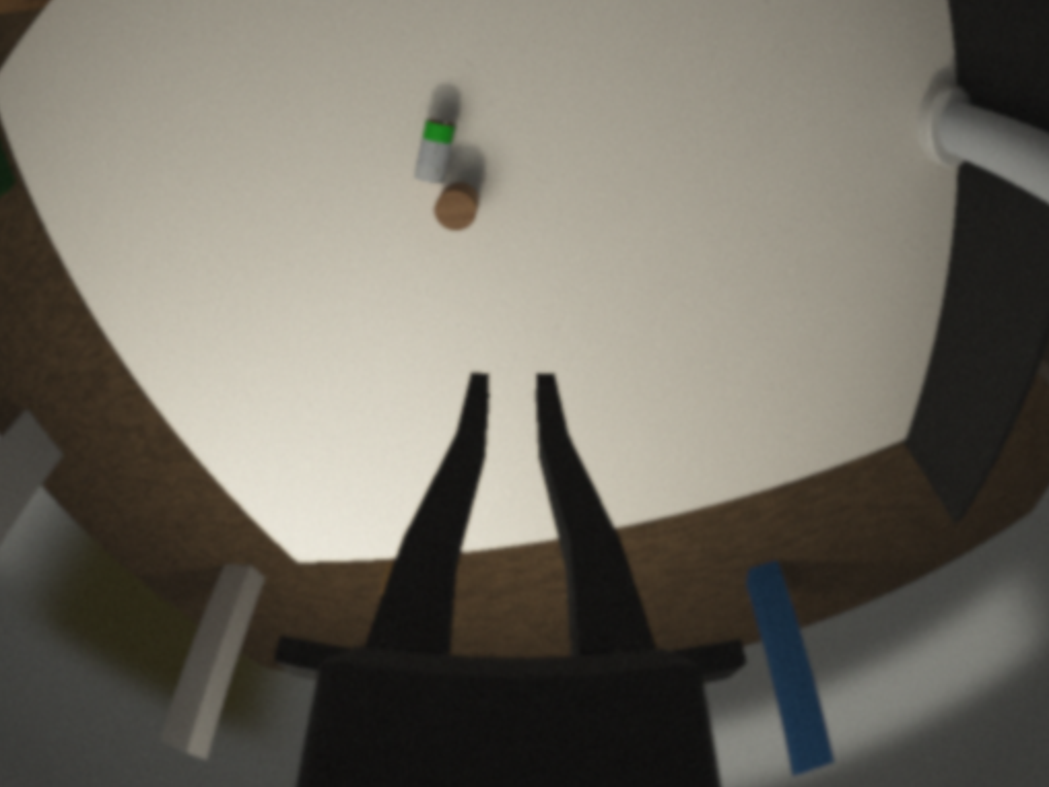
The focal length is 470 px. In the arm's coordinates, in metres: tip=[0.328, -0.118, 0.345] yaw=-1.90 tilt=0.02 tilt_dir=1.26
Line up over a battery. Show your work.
Battery: pixel (435, 151)
Where the gripper would land: (520, 168)
Gap right in the image ≈ -0.066 m
Gap up in the image ≈ 0.021 m
Image right, in the arm's axes = (cos(yaw), sin(yaw)) = (cos(-1.90), sin(-1.90)) = (-0.323, -0.946)
Image up, in the arm's axes = (-sin(yaw), cos(yaw)) = (0.946, -0.323)
Move = gap right × image right + gap up × image up = -0.066 × (-0.323, -0.946) + 0.021 × (0.946, -0.323) = (0.041, 0.056) m
Goal = tip + move = (0.328, -0.118) + (0.041, 0.056) = (0.369, -0.062) m
Length of the move = √(0.041² + 0.056²) = 0.069 m
Lined up before moving (within 0.02 m)? 0.069 ≥ 0.02, so no
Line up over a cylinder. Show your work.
Cylinder: pixel (456, 207)
Where the gripper would land: (520, 168)
Gap right in the image ≈ -0.051 m
Gap up in the image ≈ -0.026 m
Image right, in the arm's axes = (cos(yaw), sin(yaw)) = (cos(-1.90), sin(-1.90)) = (-0.323, -0.946)
Image up, in the arm's axes = (-sin(yaw), cos(yaw)) = (0.946, -0.323)
Move = gap right × image right + gap up × image up = -0.051 × (-0.323, -0.946) + (-0.026) × (0.946, -0.323) = (-0.008, 0.057) m
Goal = tip + move = (0.328, -0.118) + (-0.008, 0.057) = (0.320, -0.061) m
Length of the move = √((-0.008)² + 0.057²) = 0.058 m
Lined up before moving (within 0.02 m)? 0.058 ≥ 0.02, so no
